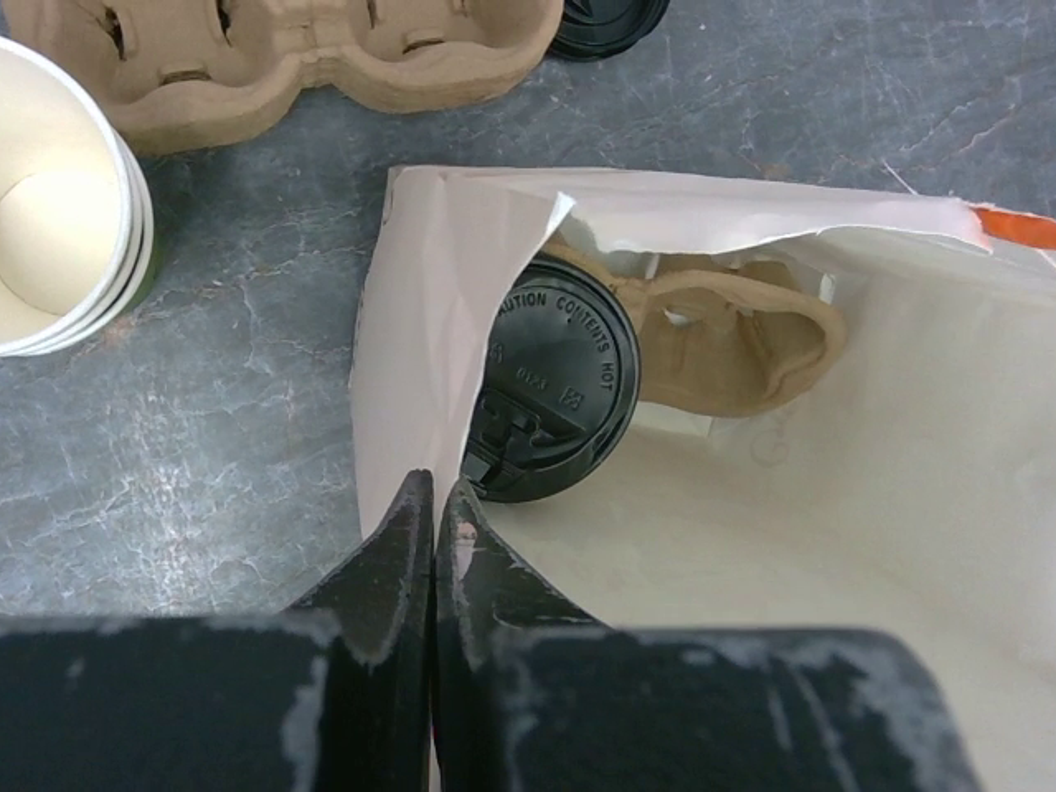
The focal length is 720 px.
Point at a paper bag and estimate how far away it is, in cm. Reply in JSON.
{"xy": [908, 507], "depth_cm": 26.0}
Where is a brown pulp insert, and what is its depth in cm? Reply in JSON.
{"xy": [154, 65], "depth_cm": 30.0}
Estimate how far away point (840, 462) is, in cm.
28.4
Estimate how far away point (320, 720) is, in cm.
3.5
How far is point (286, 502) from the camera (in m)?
0.362
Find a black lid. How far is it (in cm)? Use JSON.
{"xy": [558, 396], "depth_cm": 24.7}
